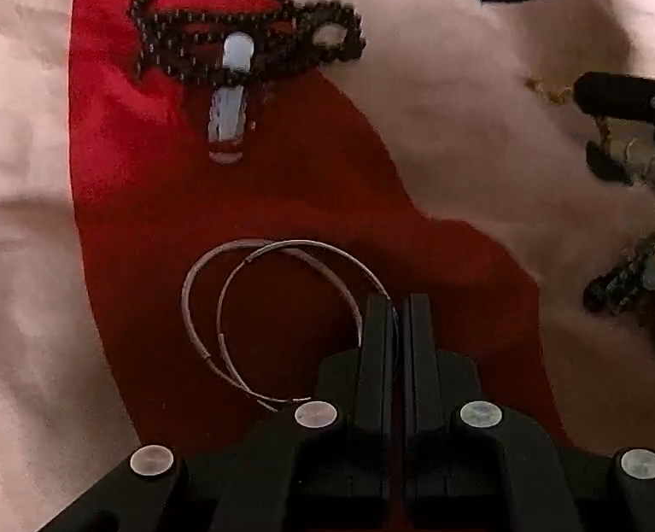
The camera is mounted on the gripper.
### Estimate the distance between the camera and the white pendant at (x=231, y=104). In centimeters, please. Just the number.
18

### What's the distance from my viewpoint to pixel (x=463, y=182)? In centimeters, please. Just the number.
19

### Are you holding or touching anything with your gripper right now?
Your view shows nothing clearly held in my gripper, though its jaws are right by a thin silvery hoop and may be touching it.

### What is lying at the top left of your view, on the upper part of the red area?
A dark beaded necklace with a pendant

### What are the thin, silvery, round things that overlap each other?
A pair of hoops, like hoop earrings

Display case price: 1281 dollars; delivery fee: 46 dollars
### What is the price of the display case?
The display case costs 1281 dollars.

